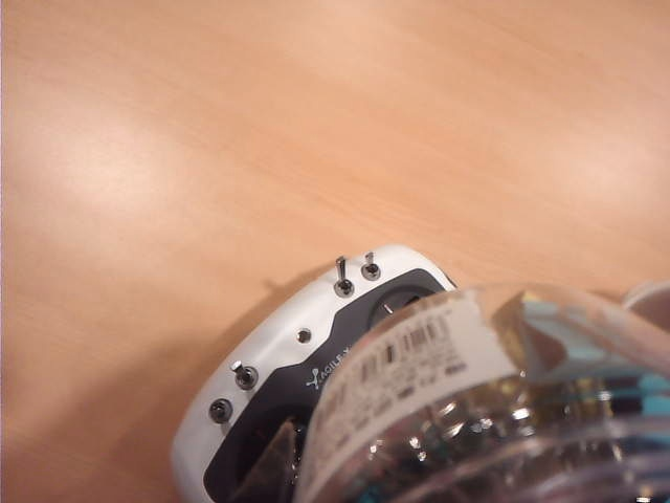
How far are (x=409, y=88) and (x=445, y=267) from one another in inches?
5.55

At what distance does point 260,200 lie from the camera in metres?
0.31

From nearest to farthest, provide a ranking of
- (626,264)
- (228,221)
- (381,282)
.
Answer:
(381,282)
(228,221)
(626,264)

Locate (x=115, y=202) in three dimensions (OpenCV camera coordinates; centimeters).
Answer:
(-13.9, -3.0, 29.1)

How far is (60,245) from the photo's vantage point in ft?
0.91

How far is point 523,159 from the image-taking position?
0.36m

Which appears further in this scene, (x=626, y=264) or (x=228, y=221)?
(x=626, y=264)

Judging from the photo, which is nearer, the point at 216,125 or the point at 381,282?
the point at 381,282

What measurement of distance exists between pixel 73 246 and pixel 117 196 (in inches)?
1.53

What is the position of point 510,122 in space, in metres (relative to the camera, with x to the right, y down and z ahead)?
(0.129, -0.101, 0.369)

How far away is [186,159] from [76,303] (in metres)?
0.11

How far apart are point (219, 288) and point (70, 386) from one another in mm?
92

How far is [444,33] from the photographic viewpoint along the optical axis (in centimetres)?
38.3

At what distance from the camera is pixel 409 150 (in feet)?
1.12

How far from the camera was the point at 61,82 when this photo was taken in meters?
0.31

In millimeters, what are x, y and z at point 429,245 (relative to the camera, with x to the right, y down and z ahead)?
(58, -5, 323)

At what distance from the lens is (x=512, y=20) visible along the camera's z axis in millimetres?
401

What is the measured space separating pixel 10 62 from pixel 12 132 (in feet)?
0.17

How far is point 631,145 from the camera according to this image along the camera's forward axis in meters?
0.39

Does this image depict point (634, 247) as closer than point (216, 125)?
No

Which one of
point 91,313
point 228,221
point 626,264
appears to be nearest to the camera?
point 91,313

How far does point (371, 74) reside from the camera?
1.170ft

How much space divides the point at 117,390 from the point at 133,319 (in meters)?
0.04
